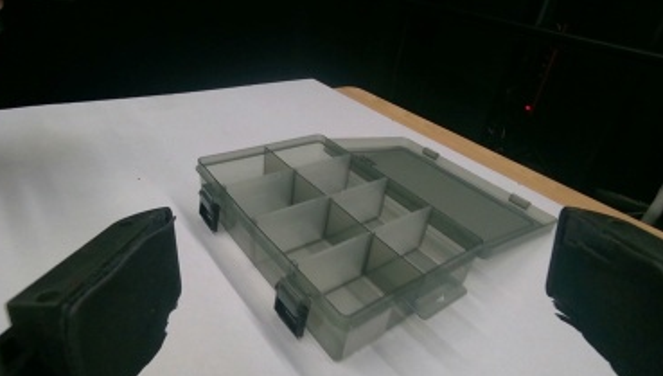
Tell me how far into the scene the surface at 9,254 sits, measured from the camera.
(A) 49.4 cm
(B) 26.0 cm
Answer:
(B) 26.0 cm
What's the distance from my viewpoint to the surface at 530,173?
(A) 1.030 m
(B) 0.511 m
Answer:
(B) 0.511 m
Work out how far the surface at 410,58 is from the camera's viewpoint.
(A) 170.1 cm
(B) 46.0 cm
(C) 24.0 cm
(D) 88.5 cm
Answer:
(A) 170.1 cm
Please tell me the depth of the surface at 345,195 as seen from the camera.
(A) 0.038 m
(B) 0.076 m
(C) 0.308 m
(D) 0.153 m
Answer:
(C) 0.308 m
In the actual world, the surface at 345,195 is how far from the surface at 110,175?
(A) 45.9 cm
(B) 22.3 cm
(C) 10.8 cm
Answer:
(B) 22.3 cm
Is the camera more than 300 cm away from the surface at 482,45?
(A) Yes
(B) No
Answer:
(B) No
